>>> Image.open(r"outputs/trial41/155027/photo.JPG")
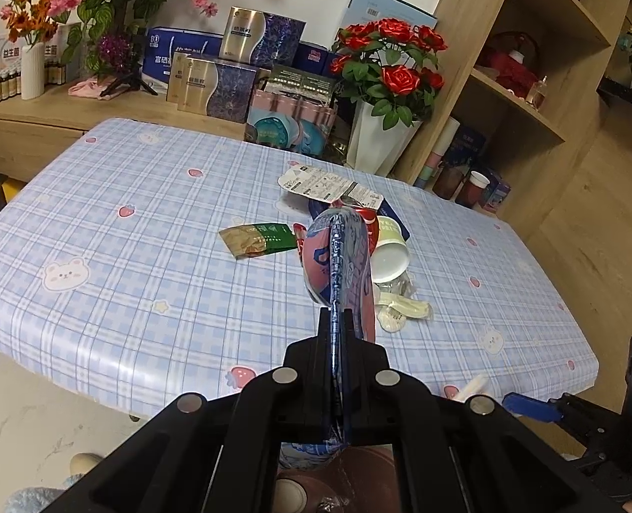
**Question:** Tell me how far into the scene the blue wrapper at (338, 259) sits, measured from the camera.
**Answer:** 126 mm

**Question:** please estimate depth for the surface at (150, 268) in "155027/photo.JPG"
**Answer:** 336 mm

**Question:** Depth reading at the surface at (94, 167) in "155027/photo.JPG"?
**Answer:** 427 mm

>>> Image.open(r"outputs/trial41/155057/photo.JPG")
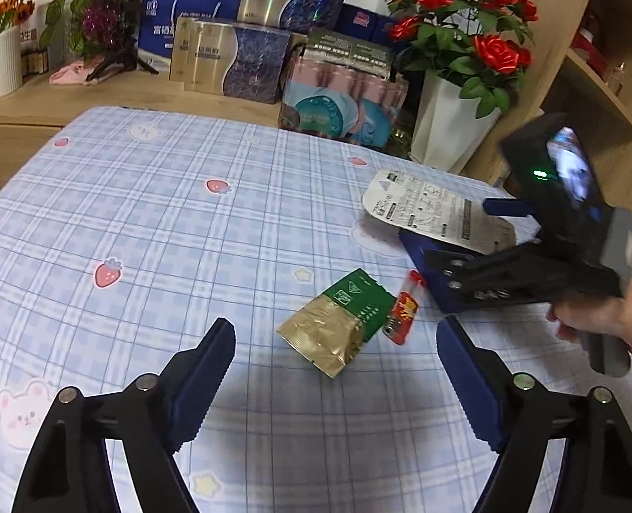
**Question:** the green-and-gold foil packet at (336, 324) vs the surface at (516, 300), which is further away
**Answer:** the green-and-gold foil packet at (336, 324)

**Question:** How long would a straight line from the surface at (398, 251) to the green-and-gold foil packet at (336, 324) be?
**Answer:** 140 mm

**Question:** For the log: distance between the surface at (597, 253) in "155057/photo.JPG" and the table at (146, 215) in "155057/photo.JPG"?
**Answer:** 362 mm

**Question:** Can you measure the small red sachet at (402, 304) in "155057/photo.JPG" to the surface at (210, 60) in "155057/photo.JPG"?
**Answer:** 602 mm

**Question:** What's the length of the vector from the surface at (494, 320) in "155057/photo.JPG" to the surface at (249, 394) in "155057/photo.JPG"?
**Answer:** 266 mm

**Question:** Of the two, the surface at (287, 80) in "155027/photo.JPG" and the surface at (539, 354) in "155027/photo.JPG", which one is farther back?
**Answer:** the surface at (287, 80) in "155027/photo.JPG"

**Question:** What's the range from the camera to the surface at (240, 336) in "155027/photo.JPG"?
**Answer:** 318 mm

